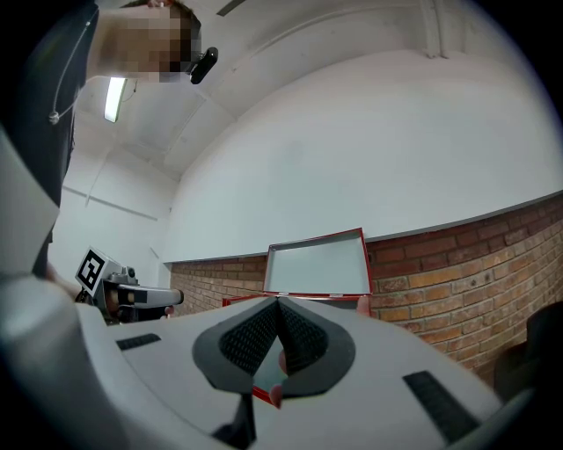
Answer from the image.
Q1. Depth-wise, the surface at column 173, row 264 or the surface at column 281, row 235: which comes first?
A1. the surface at column 281, row 235

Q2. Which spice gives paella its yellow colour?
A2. Saffron

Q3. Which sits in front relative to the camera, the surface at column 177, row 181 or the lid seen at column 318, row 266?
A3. the lid seen at column 318, row 266

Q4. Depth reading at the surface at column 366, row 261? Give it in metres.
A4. 0.335 metres

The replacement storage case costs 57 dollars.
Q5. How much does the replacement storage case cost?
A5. 57 dollars

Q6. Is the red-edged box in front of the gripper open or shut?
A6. The box is open, with its lid raised.

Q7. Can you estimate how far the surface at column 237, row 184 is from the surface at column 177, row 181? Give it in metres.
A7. 2.307 metres

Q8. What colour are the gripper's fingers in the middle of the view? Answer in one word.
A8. Black

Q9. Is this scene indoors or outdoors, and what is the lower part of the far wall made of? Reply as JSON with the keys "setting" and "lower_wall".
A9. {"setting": "indoors", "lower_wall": "brick"}

